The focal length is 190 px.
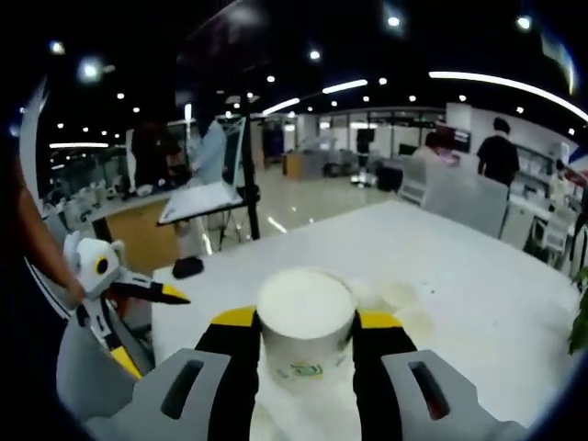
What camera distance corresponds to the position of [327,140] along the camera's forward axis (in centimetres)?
498.2

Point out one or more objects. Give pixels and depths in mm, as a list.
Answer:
- paper cup (305, 322): 82 mm

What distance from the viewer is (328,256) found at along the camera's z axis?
1.810 feet

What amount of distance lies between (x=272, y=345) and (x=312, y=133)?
18.716ft

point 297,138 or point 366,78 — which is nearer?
point 366,78

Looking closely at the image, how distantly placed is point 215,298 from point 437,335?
48.1 centimetres

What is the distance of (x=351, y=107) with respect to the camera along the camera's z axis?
15.143ft

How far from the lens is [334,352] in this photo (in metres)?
0.09

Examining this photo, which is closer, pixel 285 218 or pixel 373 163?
pixel 285 218

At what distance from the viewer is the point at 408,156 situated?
1.91 meters

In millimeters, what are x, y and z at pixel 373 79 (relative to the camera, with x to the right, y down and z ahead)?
(1563, -3209, 3254)

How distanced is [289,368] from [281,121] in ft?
19.20

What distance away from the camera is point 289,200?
3.65 meters

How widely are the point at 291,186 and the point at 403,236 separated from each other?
412.6 centimetres

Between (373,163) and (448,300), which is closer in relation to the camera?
(448,300)

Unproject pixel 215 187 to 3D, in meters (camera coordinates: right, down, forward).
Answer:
(-0.357, -0.145, 0.728)

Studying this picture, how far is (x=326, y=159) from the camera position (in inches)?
195.87

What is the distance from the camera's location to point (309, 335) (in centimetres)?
7.7
